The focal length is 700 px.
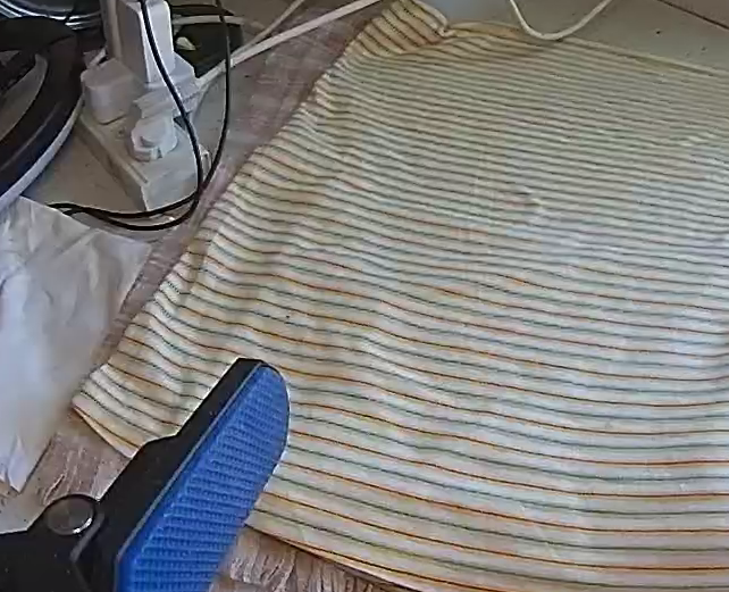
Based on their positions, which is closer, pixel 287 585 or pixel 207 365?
pixel 287 585

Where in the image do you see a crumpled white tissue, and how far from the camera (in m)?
(18,318), 0.391 m

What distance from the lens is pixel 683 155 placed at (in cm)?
46.5

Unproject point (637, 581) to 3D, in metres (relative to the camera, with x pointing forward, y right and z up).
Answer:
(0.272, 0.109, -0.129)

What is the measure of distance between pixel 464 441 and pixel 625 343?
0.350ft

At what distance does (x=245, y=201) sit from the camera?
445mm

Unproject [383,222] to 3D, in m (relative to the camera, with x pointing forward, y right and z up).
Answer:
(0.429, 0.011, 0.045)

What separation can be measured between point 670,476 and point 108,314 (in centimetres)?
31.4

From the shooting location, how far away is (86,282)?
418mm

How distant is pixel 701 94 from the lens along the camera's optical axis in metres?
0.517

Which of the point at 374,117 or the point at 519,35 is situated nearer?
the point at 374,117

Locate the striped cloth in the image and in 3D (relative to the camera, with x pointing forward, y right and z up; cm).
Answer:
[586, 273], at (39.3, 12.8, 1.2)

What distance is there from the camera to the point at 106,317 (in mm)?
396

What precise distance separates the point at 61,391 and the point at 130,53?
0.780ft

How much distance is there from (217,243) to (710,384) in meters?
0.289

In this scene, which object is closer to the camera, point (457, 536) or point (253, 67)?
point (457, 536)

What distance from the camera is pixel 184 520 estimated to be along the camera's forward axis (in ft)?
0.294

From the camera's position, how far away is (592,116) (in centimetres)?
49.9

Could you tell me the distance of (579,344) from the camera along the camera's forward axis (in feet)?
1.180
